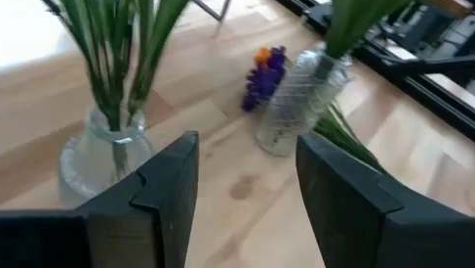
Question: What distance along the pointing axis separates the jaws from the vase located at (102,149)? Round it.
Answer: 6 cm.

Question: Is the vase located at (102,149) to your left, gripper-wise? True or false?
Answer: True

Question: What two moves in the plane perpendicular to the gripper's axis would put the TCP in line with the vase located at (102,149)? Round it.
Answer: Left by 8 cm, down by 3 cm.

